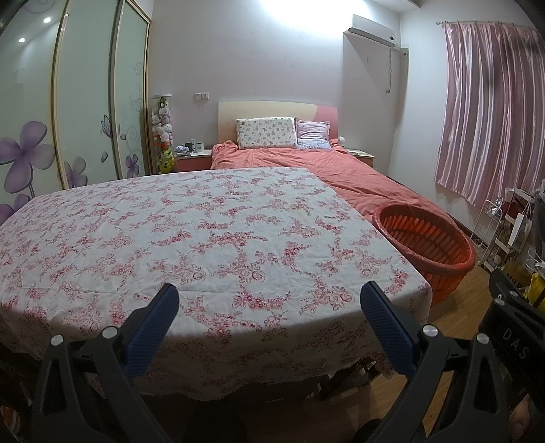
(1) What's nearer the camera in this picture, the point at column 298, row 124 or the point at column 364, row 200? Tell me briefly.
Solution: Should be the point at column 364, row 200.
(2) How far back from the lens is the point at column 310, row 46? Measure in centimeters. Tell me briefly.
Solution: Roughly 204.1 centimetres from the viewpoint.
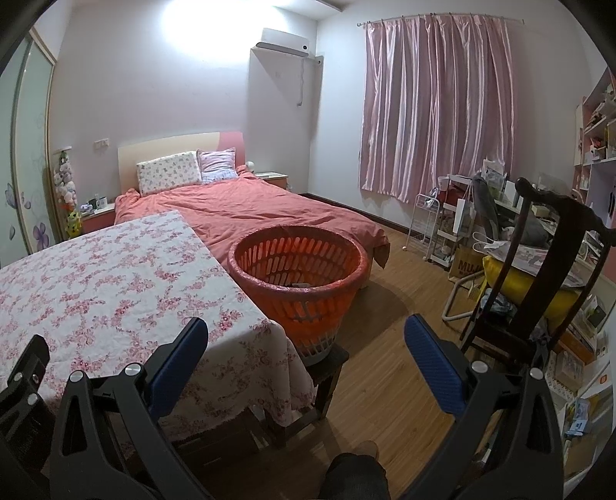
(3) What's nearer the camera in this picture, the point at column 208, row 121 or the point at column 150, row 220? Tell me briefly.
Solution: Should be the point at column 150, row 220.
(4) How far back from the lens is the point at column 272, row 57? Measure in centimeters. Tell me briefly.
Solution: Roughly 228.5 centimetres from the viewpoint.
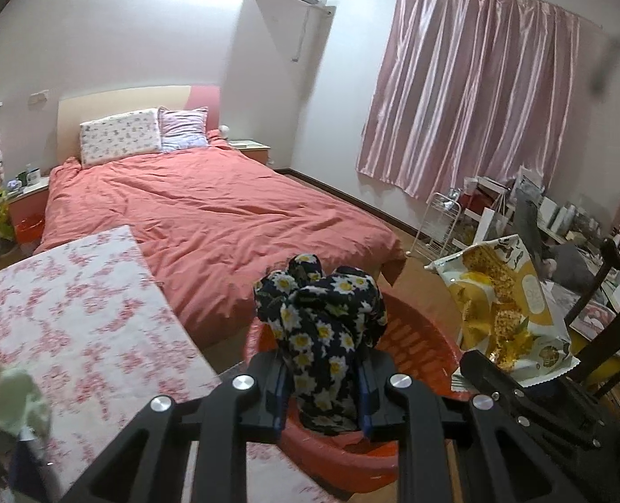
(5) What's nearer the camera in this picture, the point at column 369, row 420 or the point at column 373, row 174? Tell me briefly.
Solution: Should be the point at column 369, row 420.
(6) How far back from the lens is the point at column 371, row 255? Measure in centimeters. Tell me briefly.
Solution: Roughly 107.4 centimetres from the viewpoint.
